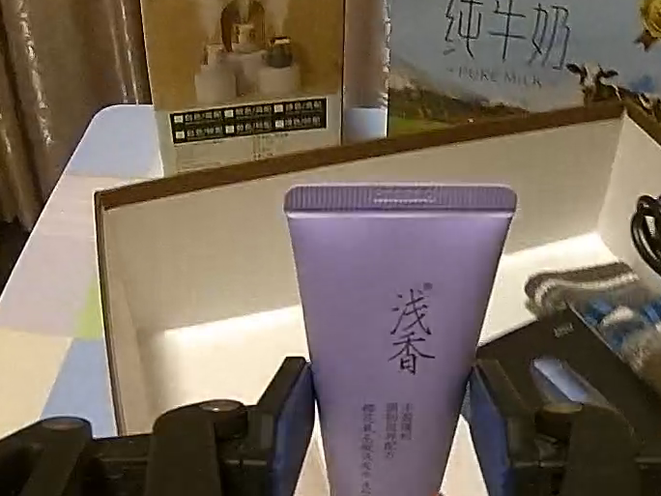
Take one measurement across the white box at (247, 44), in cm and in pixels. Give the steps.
Real size ≈ 13.1 cm
Endpoints: (146, 54), (343, 35)
Apparent size = √((343 − 146)² + (54 − 35)²) = 198 px
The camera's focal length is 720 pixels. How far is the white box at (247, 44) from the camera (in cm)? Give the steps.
Depth = focal length × real size ÷ apparent size = 720 × 13.1 ÷ 198 = 47.6 cm
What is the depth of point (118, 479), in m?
0.09
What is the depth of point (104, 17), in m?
1.42
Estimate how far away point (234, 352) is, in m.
0.43
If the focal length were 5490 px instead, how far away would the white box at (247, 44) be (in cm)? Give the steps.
Depth = focal length × real size ÷ apparent size = 5490 × 13.1 ÷ 198 = 363.2 cm
